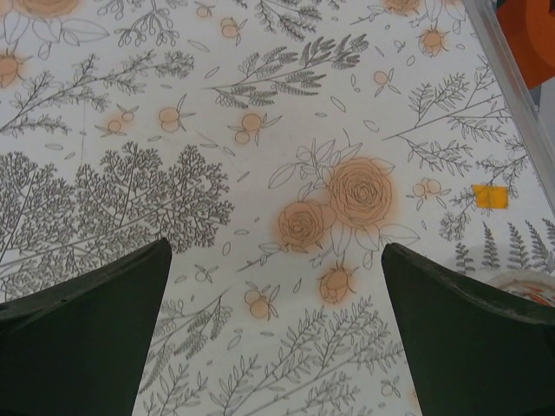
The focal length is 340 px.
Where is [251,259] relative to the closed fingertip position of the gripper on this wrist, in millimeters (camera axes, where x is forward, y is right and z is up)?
(41, -14, -10)

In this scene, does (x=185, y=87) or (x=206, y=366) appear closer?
(x=206, y=366)

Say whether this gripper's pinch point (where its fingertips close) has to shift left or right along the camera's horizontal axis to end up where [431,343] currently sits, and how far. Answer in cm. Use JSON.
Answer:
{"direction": "right", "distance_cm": 4.7}

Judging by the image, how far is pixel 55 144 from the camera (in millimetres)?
185

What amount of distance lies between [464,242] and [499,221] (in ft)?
0.097

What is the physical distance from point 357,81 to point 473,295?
0.539 feet

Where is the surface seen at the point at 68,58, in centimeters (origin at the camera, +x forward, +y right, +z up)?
(19.2, -12.0, 8.4)

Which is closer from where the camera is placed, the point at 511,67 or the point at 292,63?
the point at 292,63

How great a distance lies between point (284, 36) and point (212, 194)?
0.110m

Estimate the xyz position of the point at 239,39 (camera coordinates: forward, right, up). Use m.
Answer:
(0.209, -0.024, 0.103)

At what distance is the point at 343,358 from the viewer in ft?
0.622

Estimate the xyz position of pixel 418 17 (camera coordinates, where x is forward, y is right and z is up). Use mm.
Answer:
(229, 94, 128)

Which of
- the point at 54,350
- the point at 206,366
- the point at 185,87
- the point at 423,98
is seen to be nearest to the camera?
the point at 54,350

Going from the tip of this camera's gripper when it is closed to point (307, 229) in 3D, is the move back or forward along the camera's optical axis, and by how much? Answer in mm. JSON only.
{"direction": "forward", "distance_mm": 48}

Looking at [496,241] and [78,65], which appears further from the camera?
[496,241]

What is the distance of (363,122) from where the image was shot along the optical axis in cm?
21.2

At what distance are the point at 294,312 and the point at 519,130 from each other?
193 millimetres

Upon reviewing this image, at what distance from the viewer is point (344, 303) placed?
194mm

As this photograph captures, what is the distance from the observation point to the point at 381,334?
7.66 inches

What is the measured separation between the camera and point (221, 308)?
185 mm

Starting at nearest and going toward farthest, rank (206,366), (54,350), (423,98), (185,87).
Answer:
(54,350) → (206,366) → (185,87) → (423,98)

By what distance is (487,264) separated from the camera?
0.210 m

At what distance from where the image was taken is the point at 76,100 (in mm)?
190

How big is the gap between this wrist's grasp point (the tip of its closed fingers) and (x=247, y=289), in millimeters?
50

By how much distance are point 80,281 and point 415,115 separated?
0.205 meters

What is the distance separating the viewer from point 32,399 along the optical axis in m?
0.072

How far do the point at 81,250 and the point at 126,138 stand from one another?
6.6 cm
